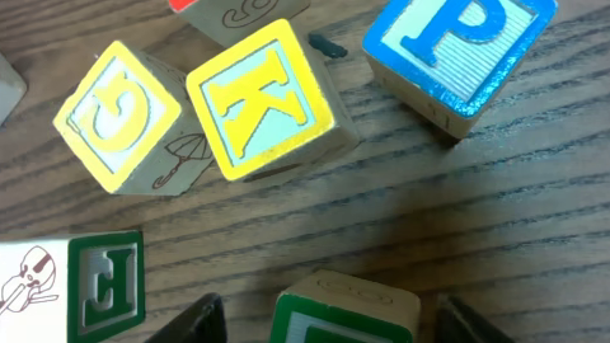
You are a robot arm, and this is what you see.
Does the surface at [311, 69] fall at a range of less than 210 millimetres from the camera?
yes
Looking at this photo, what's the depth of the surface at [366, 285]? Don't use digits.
one hundred nine millimetres
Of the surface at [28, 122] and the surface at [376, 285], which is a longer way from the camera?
the surface at [28, 122]
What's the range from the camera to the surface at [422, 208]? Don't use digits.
one hundred twelve millimetres
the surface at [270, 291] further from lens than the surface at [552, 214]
yes
